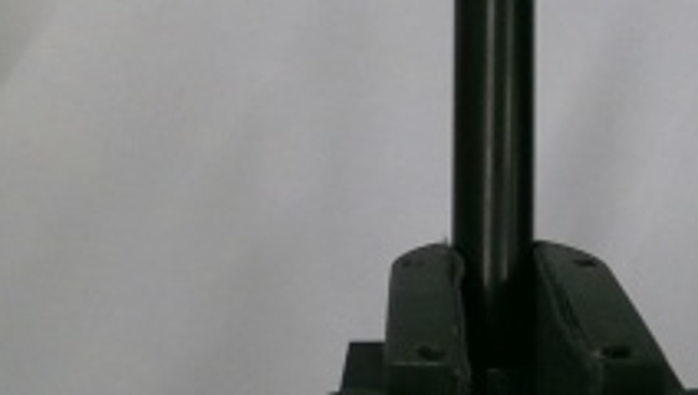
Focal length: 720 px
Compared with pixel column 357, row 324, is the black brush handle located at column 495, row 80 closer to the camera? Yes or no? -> yes
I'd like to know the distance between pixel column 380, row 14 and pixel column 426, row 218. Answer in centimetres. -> about 6.3 cm
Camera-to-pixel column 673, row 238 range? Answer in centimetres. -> about 16.7 cm
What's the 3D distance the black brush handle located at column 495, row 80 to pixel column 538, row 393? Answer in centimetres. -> about 3.9 cm
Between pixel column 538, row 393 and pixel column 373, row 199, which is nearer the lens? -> pixel column 538, row 393
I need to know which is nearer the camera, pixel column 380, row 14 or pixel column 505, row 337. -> pixel column 505, row 337
